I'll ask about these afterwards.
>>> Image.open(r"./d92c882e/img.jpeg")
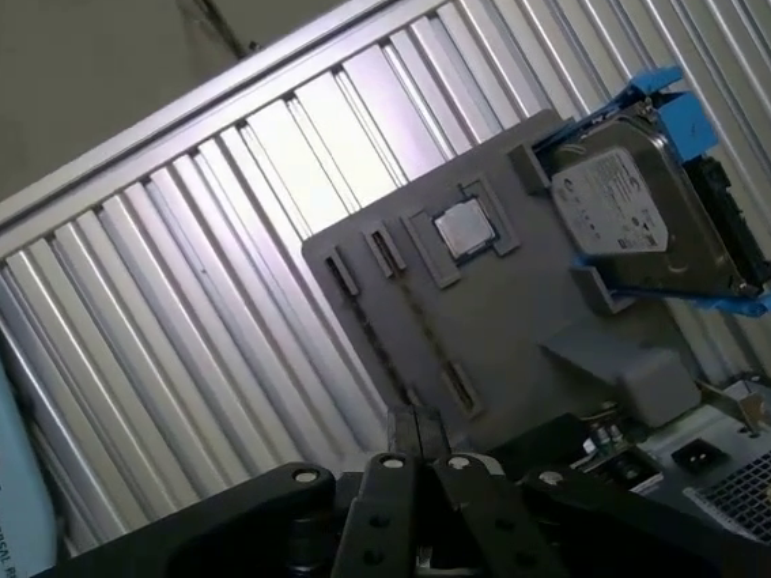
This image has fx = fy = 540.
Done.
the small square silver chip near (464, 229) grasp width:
32 millimeters
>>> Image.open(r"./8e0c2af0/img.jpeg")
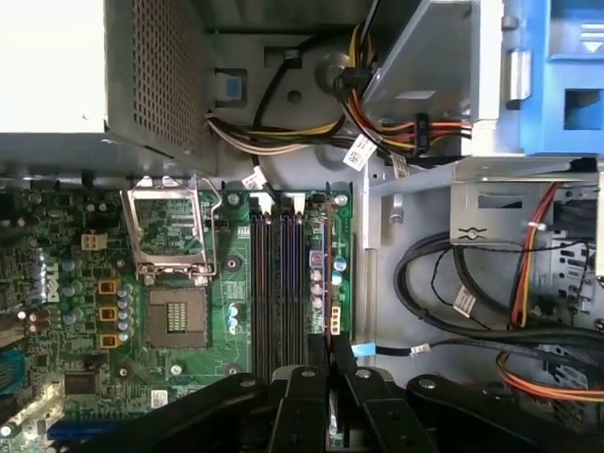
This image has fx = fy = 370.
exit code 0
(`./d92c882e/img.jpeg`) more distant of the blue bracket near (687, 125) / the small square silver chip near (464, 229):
The small square silver chip
